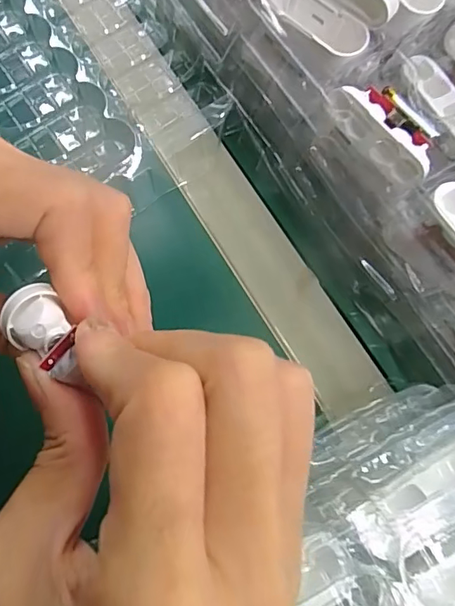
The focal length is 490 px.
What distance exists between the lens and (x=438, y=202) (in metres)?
0.24

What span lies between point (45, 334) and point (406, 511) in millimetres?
167

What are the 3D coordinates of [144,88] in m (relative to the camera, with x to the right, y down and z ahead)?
(-0.056, -0.145, 0.306)

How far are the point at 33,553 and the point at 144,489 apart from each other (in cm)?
4.7

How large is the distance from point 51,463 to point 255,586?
2.26 inches

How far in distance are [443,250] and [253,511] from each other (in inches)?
7.81

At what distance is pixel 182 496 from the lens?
0.10 meters

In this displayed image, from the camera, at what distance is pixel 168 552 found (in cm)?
9.6

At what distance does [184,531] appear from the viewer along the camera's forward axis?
3.84 inches

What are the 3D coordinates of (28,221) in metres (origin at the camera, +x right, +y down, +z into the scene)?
(-0.058, -0.024, 0.131)

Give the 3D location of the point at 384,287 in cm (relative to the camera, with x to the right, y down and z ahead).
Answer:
(8.4, -1.3, 30.2)

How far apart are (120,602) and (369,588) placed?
0.15 metres

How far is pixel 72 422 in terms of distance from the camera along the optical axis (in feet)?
0.43

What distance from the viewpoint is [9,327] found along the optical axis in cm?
13.6

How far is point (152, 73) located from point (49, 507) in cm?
27.5

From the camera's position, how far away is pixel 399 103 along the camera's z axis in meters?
0.26

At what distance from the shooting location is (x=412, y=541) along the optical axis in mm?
226

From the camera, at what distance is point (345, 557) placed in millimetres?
220
